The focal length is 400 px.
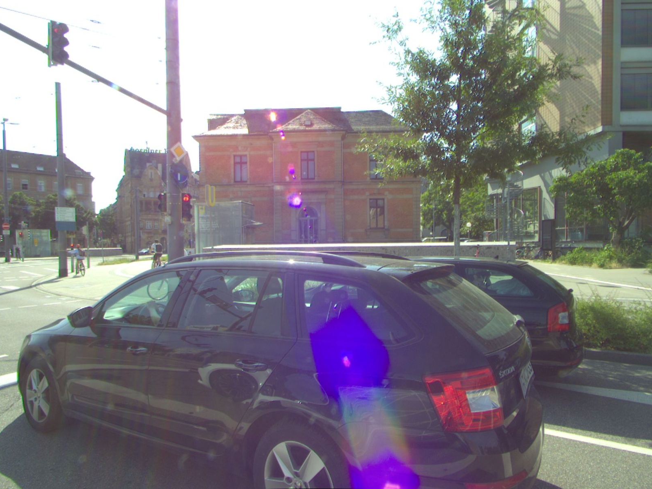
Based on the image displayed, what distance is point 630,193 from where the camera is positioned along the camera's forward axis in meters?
20.4

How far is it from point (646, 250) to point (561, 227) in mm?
9197

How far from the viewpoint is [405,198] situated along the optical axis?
3606cm

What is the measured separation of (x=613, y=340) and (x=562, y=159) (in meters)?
2.82

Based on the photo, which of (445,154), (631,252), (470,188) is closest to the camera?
(445,154)

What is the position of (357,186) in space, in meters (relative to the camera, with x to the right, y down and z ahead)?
(2.76, -4.99, 36.15)

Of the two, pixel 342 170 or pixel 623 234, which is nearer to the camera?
pixel 623 234

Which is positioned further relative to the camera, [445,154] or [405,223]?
[405,223]

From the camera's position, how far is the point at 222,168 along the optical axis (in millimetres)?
36397

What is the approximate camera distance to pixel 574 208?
75.1 ft

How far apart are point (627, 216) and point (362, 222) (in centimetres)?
1910

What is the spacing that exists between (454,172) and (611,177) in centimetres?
1840

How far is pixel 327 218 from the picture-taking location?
35421mm

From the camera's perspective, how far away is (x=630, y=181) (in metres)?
20.1

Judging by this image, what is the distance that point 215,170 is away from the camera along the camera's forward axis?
36381 mm

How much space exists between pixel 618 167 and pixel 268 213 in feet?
83.4

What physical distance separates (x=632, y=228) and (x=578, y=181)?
6.94m

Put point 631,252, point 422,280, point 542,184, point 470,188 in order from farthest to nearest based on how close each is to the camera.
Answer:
point 542,184 → point 631,252 → point 470,188 → point 422,280

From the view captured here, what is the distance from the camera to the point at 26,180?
76.1m

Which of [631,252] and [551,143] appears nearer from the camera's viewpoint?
[551,143]

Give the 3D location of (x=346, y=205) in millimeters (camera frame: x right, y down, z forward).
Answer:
(1856, -3336, 36205)

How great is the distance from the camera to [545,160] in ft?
21.6

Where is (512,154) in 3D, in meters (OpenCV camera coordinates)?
(3.00, -1.40, 6.59)
